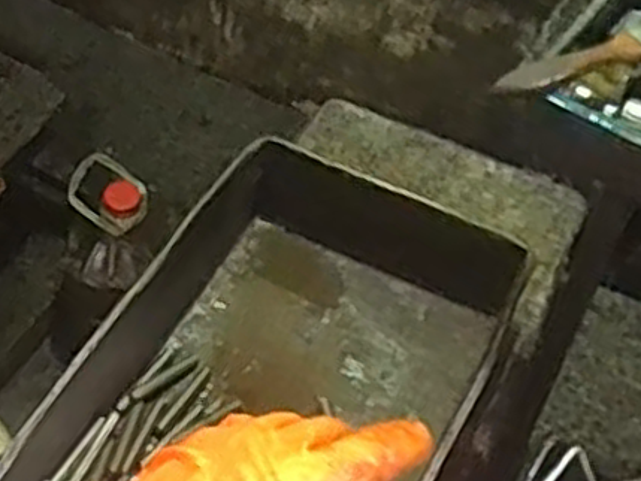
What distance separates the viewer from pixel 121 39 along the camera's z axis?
6.546ft

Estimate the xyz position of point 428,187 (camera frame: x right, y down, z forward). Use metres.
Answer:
(0.114, -0.058, 1.086)

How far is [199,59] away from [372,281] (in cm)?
109.8

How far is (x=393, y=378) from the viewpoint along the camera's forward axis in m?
0.931

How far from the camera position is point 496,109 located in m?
1.664

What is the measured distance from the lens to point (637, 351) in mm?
1181

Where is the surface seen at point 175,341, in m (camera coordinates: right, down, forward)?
(-0.137, 0.095, 0.935)

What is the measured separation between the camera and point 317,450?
0.449m

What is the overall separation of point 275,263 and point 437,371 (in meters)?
0.187

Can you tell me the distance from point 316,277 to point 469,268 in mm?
221

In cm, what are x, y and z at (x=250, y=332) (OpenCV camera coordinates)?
(-6.8, 8.7, 95.6)

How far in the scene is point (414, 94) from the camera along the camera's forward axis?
1.740 m

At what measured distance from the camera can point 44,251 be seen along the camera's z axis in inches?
67.51

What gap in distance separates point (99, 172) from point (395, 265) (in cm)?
43.8

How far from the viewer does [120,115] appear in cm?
196.1

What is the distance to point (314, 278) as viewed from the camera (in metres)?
0.992

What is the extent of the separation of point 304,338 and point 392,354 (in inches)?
3.25
